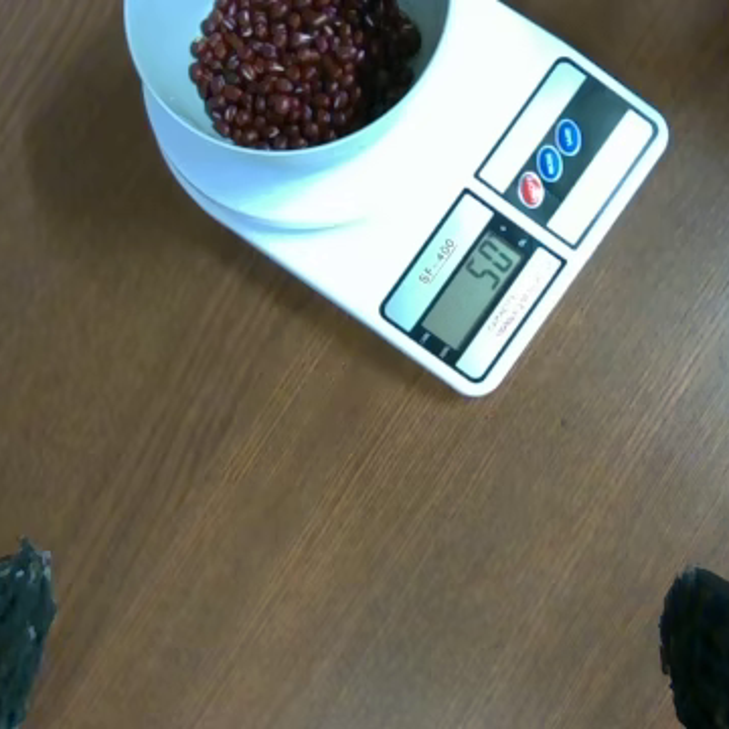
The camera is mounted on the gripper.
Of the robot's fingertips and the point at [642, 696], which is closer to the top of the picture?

The robot's fingertips

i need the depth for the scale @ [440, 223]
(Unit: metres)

0.289 metres

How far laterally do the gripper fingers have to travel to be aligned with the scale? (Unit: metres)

Right: 0.032 metres

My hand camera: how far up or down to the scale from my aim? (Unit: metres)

Up: 0.001 metres

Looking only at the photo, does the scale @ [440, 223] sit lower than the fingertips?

No

